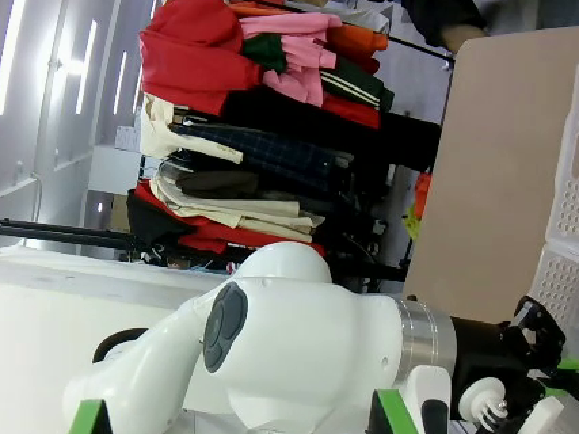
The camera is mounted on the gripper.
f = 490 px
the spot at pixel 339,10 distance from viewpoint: 127.2 inches
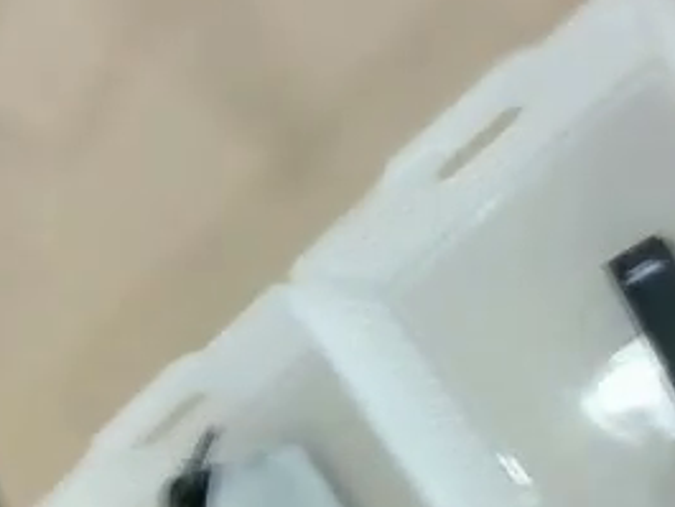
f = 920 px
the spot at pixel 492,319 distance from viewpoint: 17.8 inches
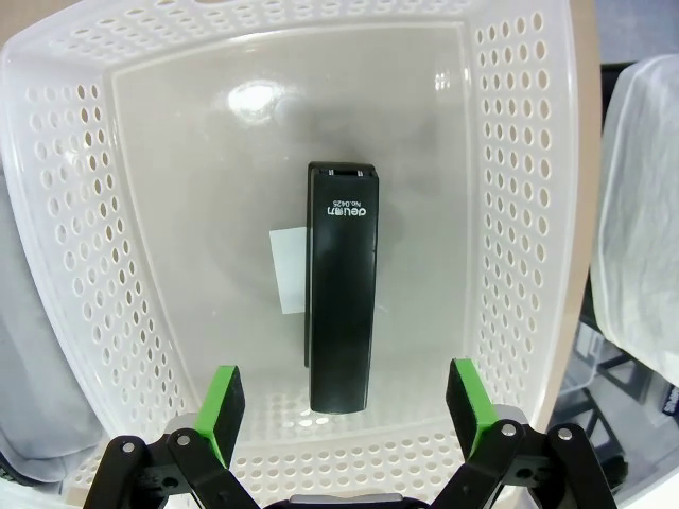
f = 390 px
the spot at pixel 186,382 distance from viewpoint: 8.9 inches
